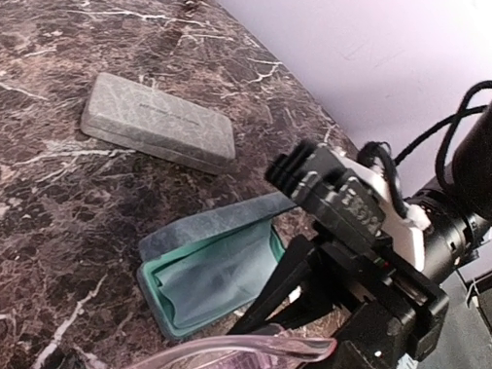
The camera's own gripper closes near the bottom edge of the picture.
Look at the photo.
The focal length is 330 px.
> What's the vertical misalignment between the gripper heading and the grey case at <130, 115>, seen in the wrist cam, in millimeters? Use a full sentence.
Looking through the wrist camera, the vertical separation between the gripper's forward line and the grey case at <130, 115> is 28 millimeters up.
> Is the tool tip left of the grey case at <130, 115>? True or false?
false
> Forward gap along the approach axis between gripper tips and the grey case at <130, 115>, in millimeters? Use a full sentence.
Only counting the approach direction, the grey case at <130, 115> is forward of the fingertip plane by 243 millimeters.
